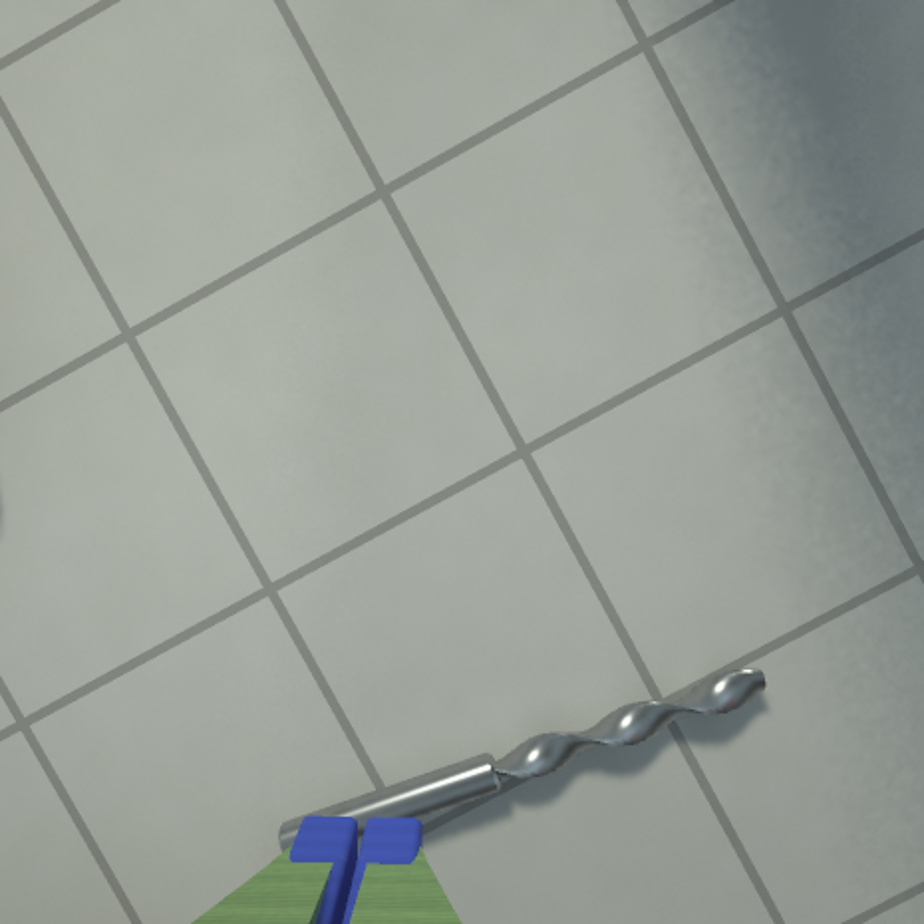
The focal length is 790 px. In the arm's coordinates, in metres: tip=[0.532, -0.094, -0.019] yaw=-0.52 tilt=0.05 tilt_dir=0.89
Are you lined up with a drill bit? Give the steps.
Drill bit: pixel (537, 756)
Where the gripper would land: (404, 703)
Offset right in the picture ~ 0.023 m
Offset up in the picture ~ -0.008 m
Picture right, in the arm's axes = (cos(yaw), sin(yaw)) = (cos(-0.52), sin(-0.52)) = (0.868, -0.497)
Picture up, in the arm's axes = (-sin(yaw), cos(yaw)) = (0.497, 0.868)
Move = offset right * picture right + offset up * picture up = 0.023 * (0.868, -0.497) + (-0.008) * (0.497, 0.868) = (0.016, -0.018) m
Target = tip + move = (0.532, -0.094) + (0.016, -0.018) = (0.548, -0.112) m
Length of the move = sqrt(0.016**2 + (-0.018)**2) = 0.024 m
Lined up (within 0.02 m)? 0.024 >= 0.02, so no
